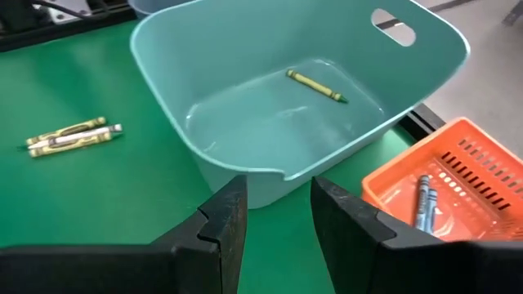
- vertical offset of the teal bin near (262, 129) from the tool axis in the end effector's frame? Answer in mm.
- 39 mm down
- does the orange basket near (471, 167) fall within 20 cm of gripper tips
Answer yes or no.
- no
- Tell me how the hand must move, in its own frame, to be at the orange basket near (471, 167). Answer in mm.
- 215 mm to the right; 66 mm down; 160 mm forward
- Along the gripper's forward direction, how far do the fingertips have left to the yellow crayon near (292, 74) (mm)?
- ~278 mm
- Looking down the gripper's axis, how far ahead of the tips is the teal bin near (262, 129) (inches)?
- ~8.1 in
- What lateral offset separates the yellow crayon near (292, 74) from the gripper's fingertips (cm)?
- 3.4 cm to the right
